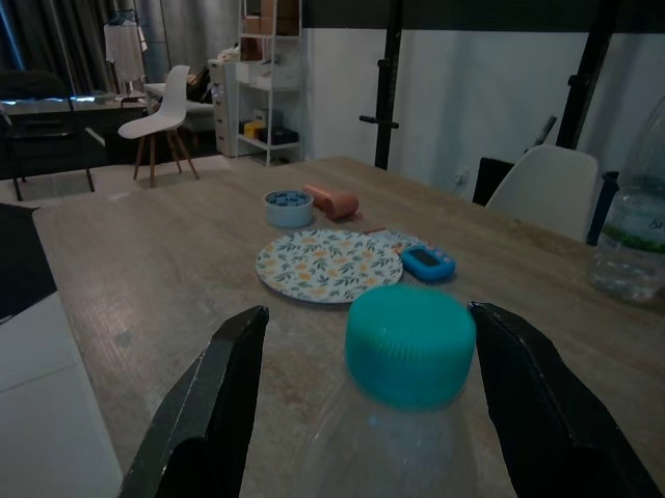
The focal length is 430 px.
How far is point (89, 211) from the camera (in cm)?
69.1
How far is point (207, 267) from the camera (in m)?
0.538
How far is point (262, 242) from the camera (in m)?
0.608
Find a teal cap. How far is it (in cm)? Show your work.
Position in the image: (408, 343)
Edge pixels: (346, 337), (472, 358)
Span in pixels = √((472 − 346)² + (358 − 337)²) = 128 px
Physical span ≈ 2.9 cm
Depth = focal length × physical span ÷ span in pixels = 430 × 2.9 ÷ 128 = 9.7 cm
